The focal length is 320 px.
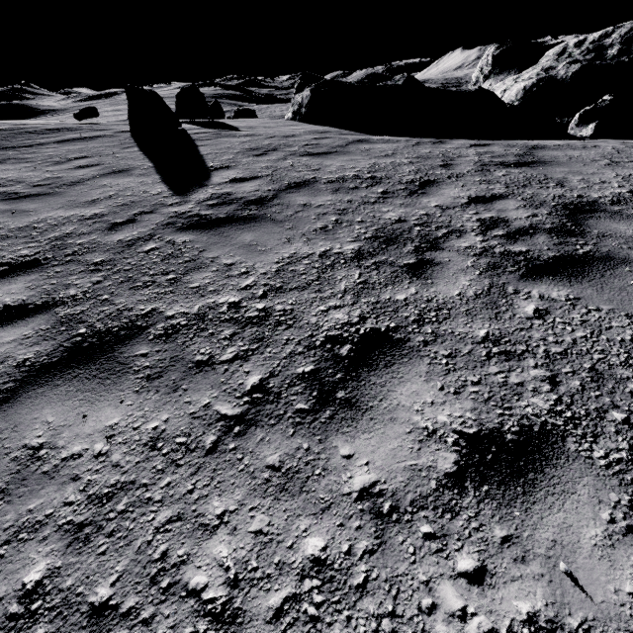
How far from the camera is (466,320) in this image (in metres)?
2.57

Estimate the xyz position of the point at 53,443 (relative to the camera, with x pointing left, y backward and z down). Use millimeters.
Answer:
(1570, -1893, 760)

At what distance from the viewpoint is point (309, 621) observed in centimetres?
123

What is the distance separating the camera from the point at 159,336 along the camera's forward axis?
2609mm

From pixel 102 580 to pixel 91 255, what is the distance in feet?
11.6

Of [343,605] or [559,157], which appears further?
[559,157]

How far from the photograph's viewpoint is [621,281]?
2.88 meters

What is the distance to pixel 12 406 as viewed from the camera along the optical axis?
212 centimetres

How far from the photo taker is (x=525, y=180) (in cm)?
528

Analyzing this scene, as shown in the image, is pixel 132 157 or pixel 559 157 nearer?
pixel 559 157

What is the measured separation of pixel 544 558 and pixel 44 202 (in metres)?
7.54

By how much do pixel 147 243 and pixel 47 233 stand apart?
1.62 meters

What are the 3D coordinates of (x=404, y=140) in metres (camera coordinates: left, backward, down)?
(-2.29, -8.27, -4.59)

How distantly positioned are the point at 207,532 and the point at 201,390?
0.88 m

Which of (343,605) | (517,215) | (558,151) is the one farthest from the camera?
(558,151)

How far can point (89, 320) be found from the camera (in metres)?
2.83

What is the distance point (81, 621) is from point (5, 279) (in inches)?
145

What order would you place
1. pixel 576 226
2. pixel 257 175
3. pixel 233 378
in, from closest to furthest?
pixel 233 378 → pixel 576 226 → pixel 257 175

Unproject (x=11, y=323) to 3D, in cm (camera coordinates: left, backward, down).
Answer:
(275, -285, 7)

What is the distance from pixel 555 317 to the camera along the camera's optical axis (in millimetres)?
2543

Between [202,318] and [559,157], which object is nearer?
[202,318]

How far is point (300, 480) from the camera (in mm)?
1654

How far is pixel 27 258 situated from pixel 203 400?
347 centimetres
